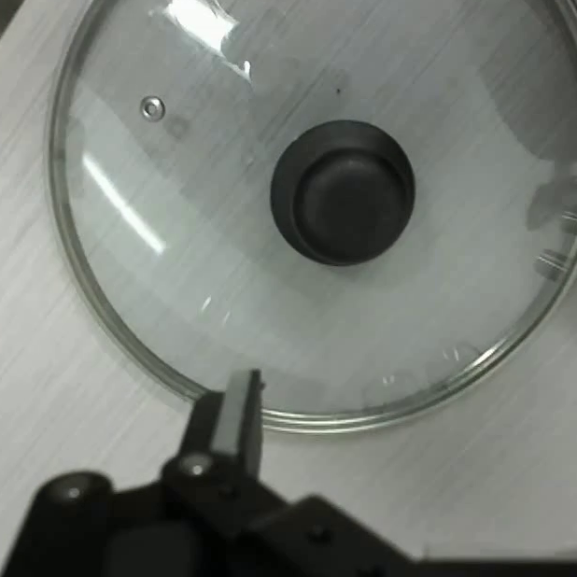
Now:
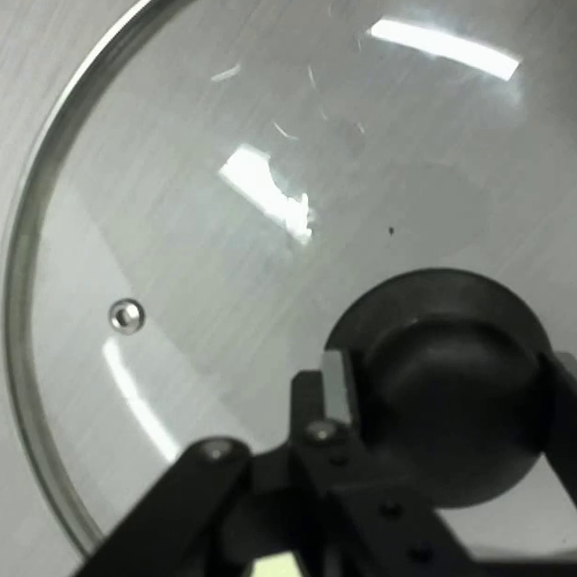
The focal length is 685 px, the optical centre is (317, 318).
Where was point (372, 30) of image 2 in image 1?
hidden
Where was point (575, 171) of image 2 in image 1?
[555, 341]
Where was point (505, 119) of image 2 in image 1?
[489, 289]
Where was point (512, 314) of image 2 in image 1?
moved
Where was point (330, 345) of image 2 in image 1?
on the gripper
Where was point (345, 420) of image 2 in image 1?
on the gripper
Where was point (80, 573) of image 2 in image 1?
on the gripper
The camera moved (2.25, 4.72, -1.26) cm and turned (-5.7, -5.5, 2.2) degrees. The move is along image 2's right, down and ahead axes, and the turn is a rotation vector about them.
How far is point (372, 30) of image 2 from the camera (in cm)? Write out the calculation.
In image 1: hidden, so can't triangulate
Depth by eye ≈ 31.6 cm
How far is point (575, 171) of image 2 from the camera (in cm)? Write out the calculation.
In image 1: (555, 341)
Lens distortion: small
Without the rotation = (555, 341) rotated by (5.7, 5.5, -2.2) degrees = (632, 261)
Parallax in y = 261 − 171 = 90 px
Pixels from centre = 261 − 318 = -57 px
Depth = (focal length × move down − pixels from centre × move ahead) / parallax = (685 × 4.72 − (-57) × (-1.26)) / 90 = (3233.2 − 71.82) / 90 = 3161.38 / 90 = 35.1 cm
